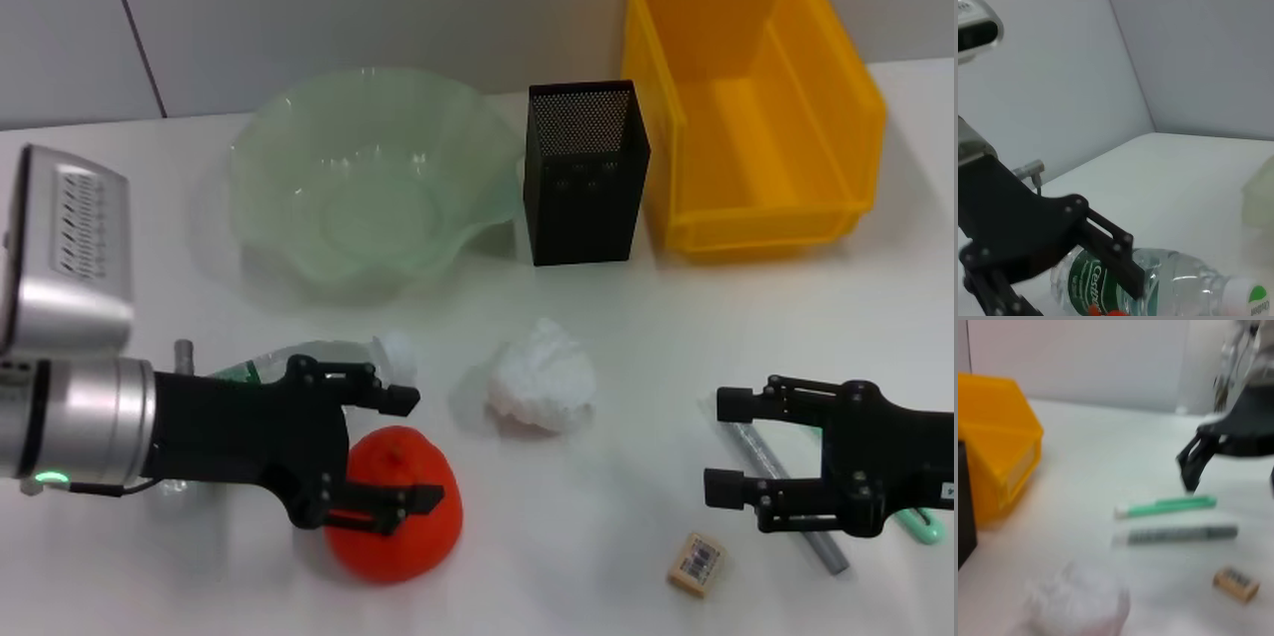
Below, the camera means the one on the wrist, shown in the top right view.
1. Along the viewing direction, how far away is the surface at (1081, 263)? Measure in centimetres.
Along the camera's viewing axis, the surface at (1081, 263) is 46.6 centimetres out.
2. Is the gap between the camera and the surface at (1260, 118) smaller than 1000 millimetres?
Yes.
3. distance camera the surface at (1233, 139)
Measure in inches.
The surface at (1233, 139) appears at a camera distance of 32.2 inches.
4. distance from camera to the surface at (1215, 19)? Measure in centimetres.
In camera coordinates, the surface at (1215, 19) has a depth of 75.1 centimetres.
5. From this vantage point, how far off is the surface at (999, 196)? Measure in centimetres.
The distance from the camera to the surface at (999, 196) is 36.1 centimetres.
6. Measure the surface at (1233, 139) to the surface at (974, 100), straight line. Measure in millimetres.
The vector from the surface at (1233, 139) to the surface at (974, 100) has a length of 382 millimetres.
